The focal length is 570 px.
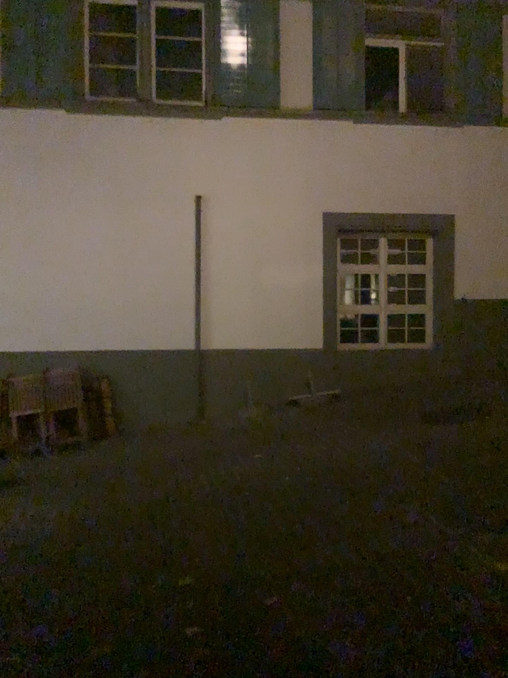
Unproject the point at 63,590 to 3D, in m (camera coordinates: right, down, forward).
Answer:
(-1.09, 1.49, 3.27)

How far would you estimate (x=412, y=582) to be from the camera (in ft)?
9.65

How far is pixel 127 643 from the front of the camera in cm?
270

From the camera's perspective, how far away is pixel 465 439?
499 cm

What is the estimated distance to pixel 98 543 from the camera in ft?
12.9

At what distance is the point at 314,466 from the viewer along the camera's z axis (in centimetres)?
488

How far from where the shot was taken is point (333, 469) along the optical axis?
15.6 feet

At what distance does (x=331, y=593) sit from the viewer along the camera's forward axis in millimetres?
2945

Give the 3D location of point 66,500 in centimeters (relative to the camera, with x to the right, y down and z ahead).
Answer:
(-157, 142, 478)

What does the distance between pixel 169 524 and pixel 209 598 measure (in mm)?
1137

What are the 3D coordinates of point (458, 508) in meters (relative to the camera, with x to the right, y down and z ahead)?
(1.37, 1.19, 3.80)

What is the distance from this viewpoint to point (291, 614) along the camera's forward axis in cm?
281

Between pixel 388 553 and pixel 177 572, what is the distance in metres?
1.25

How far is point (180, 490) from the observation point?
15.6ft
